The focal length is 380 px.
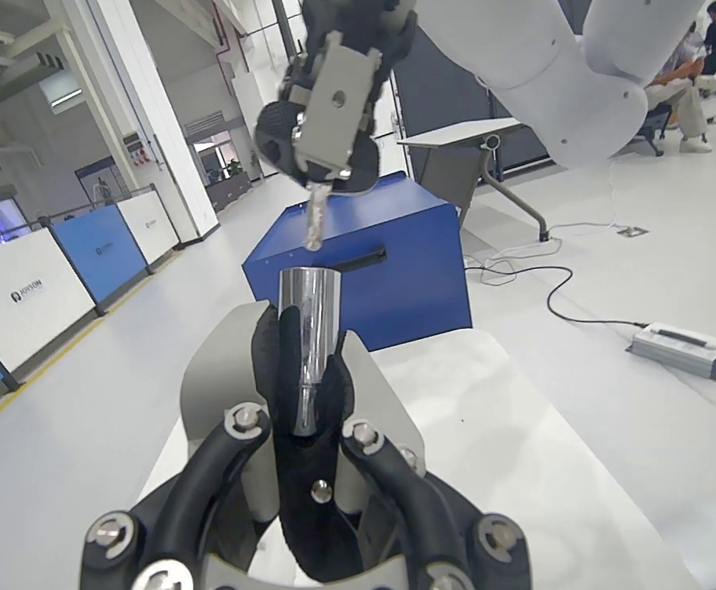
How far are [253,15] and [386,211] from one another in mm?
7454

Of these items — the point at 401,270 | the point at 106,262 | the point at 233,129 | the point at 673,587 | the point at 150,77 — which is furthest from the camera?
the point at 233,129

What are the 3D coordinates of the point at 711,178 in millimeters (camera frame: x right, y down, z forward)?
(2451, -810, 2825)

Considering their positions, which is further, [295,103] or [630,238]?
[630,238]

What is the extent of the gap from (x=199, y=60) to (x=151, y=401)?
21.708 ft

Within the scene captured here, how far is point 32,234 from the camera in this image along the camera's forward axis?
10.782 feet

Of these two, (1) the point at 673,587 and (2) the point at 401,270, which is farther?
(2) the point at 401,270

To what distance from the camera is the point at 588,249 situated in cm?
231.7

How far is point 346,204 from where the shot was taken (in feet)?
3.467

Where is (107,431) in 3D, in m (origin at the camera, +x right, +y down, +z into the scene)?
(-1.301, 0.700, 1.734)

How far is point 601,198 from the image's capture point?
9.982ft

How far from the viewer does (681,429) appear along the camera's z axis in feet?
3.551

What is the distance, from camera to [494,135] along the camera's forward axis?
2256mm

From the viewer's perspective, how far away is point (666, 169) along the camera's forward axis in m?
3.259

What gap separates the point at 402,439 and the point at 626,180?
3924 mm

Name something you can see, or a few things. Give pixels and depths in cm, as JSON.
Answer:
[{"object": "key", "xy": [315, 216], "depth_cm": 16.3}, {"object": "lock", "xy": [308, 329], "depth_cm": 11.1}]

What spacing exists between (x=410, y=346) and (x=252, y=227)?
18.604ft

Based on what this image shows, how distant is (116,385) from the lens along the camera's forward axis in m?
2.206
